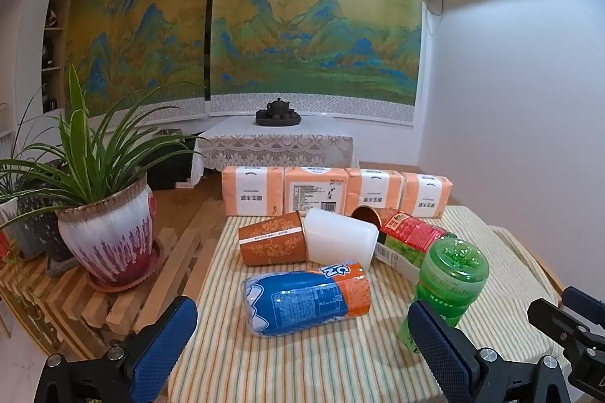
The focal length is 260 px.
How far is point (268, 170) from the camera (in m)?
0.450
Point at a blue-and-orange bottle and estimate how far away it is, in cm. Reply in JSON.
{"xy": [308, 301], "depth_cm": 23.7}
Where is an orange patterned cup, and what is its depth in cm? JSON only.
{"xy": [271, 238], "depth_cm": 33.1}
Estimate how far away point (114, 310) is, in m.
0.281
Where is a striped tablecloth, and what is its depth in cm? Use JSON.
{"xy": [323, 376], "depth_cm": 21.9}
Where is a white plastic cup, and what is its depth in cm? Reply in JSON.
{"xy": [340, 239], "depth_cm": 32.5}
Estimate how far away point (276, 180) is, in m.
0.452
